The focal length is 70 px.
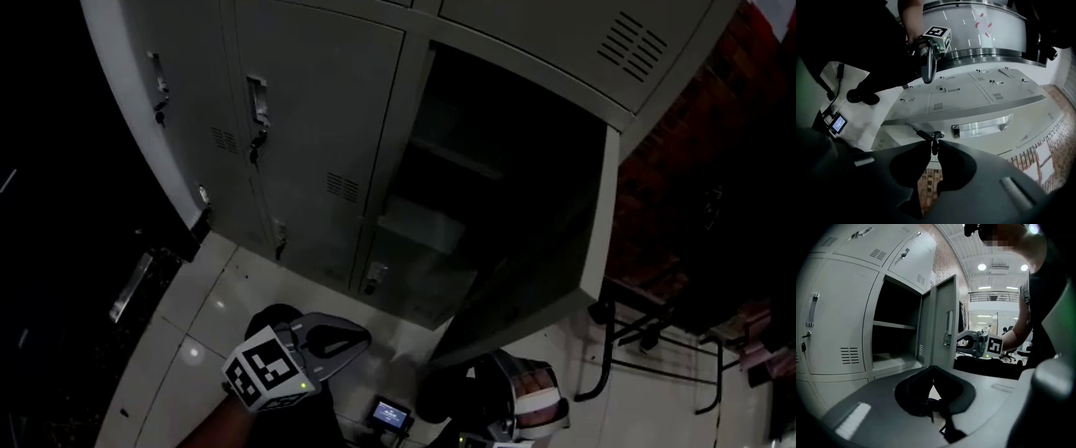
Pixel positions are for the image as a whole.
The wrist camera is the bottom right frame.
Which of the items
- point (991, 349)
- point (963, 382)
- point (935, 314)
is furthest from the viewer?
point (935, 314)

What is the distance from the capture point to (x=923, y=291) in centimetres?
39.5

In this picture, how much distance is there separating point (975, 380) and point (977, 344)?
0.706ft

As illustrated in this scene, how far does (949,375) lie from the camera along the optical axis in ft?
0.223

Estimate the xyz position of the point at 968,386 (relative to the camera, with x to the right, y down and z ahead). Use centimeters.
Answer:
(2.6, 4.2, 4.4)

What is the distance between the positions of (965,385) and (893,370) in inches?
14.04

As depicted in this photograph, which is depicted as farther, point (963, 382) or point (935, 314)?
point (935, 314)

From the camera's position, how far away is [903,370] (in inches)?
12.66

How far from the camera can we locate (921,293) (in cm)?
38.5

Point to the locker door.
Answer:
(942, 325)

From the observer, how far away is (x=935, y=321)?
0.865ft

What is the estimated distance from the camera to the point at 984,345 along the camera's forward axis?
0.206 meters

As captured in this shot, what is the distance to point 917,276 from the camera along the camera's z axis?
330 millimetres

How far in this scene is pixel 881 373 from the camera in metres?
0.224

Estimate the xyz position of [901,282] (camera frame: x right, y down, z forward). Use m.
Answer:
(-0.179, -0.277, 0.260)

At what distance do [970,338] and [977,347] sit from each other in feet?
0.142

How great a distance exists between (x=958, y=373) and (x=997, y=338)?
0.720 feet

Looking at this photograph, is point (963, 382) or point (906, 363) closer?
point (963, 382)
